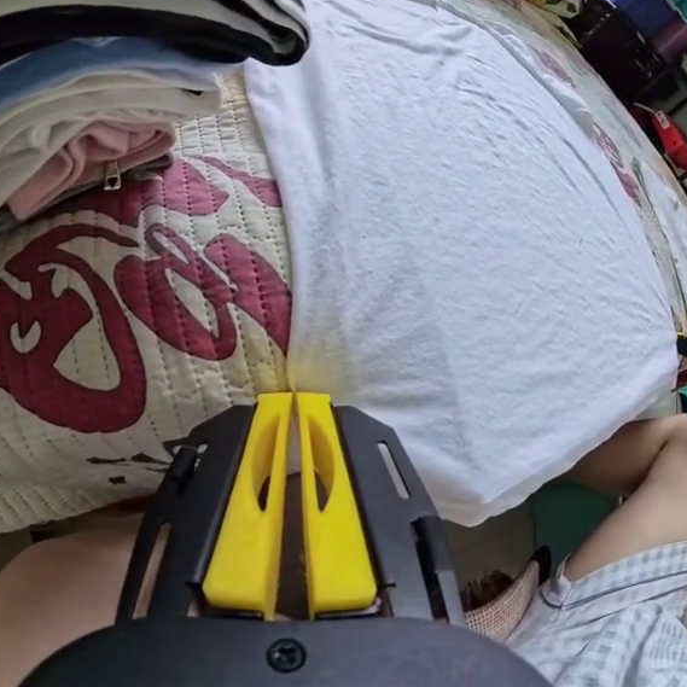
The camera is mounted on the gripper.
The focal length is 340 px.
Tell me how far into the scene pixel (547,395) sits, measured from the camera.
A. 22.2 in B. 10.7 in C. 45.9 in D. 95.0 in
B

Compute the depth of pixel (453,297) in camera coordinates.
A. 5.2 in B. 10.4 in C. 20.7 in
B

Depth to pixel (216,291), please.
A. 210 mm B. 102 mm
A

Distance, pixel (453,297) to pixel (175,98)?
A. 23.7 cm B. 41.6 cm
A

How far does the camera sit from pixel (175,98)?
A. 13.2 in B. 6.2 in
B

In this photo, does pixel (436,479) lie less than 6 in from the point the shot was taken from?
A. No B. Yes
A

